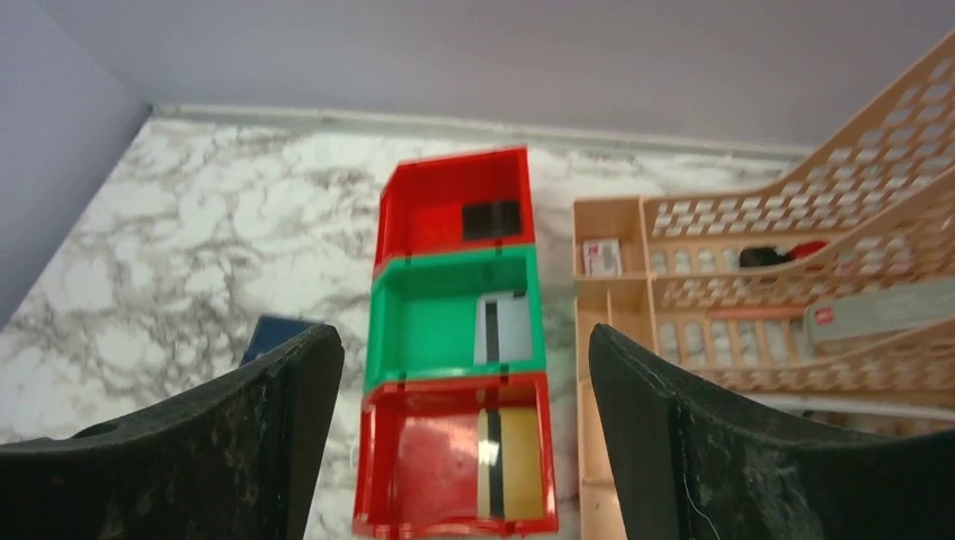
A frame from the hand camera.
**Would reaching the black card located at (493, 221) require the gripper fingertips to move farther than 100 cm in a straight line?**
no

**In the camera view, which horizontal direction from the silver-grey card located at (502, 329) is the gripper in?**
left

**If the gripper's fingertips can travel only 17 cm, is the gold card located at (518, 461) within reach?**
no

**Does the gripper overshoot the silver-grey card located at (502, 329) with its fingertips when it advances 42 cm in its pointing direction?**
yes

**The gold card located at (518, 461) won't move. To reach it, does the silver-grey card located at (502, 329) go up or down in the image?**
down

